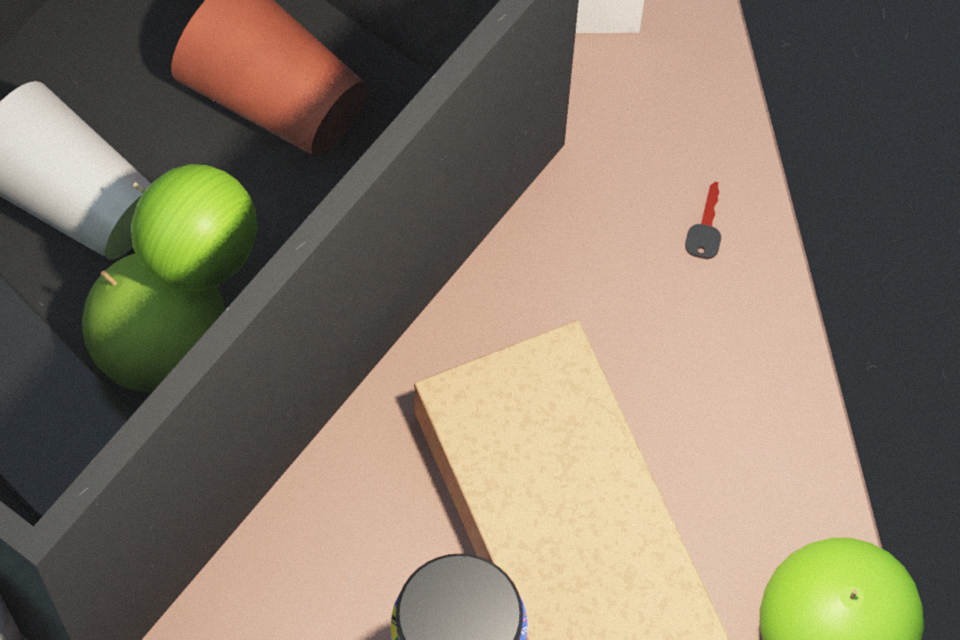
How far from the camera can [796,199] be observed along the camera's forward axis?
228.3cm

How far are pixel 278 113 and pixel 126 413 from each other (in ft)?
0.595

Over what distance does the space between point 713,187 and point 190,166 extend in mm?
306

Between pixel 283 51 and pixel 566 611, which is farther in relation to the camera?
pixel 283 51

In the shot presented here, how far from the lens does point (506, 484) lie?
1.358 m

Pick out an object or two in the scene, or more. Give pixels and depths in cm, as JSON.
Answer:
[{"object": "cup", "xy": [66, 171], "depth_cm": 140.6}]

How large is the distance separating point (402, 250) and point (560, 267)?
0.470ft

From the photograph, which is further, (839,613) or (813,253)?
(813,253)

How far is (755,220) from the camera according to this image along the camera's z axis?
1.469 m

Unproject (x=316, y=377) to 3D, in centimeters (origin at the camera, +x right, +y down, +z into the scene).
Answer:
(-8.3, 2.9, 134.9)

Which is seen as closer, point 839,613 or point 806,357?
point 839,613

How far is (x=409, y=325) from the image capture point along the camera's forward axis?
56.70 inches

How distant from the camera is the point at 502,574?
1.264m

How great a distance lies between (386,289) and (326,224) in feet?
0.463

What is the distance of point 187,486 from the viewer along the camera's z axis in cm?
127.5

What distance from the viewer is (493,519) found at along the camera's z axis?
1350 millimetres

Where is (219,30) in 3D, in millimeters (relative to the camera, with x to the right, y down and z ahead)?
(-141, -157, 1432)

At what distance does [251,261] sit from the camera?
145.2cm
